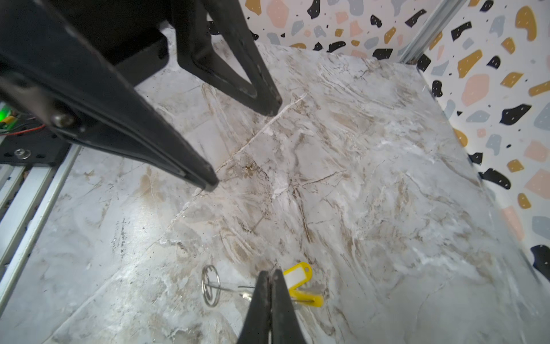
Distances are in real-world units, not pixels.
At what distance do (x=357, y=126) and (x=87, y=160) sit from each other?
0.462 m

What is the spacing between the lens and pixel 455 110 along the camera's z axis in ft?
1.543

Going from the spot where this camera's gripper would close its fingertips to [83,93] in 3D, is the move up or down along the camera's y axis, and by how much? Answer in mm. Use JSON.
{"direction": "up", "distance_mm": 72}

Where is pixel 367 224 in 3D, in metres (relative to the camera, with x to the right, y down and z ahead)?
(0.152, 0.080, 0.302)

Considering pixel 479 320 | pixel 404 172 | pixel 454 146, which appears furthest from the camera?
pixel 454 146

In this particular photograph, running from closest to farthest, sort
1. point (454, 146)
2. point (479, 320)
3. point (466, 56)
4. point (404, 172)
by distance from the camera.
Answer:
1. point (479, 320)
2. point (404, 172)
3. point (454, 146)
4. point (466, 56)

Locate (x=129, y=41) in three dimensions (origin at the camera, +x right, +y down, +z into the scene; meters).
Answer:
(-0.074, -0.063, 0.101)

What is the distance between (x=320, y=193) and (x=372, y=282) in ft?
0.433

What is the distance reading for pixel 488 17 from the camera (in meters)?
0.413

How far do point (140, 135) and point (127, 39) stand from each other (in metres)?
0.067

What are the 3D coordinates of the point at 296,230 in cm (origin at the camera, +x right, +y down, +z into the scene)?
(3.8, 8.1, 27.9)

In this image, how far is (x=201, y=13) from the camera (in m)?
0.099

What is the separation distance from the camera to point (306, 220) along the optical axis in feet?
0.944

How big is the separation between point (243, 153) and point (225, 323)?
21.5 centimetres

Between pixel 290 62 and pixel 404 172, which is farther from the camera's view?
pixel 290 62

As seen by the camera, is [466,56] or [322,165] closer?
[322,165]

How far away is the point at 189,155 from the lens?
0.074m

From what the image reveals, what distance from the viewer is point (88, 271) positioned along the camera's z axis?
218 millimetres

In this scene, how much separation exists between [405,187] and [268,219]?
0.256 m

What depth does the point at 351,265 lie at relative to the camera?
0.270 m

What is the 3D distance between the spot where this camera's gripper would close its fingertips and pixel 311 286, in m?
0.187

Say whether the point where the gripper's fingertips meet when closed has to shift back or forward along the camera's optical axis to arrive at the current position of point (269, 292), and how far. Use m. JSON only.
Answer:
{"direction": "back", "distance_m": 0.017}

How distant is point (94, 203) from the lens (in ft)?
0.822

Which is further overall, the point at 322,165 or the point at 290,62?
the point at 290,62

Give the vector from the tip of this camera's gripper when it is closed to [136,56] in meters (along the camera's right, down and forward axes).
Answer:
(-0.071, -0.107, 0.009)

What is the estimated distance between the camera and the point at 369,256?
0.280m

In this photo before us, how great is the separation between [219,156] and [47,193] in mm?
218
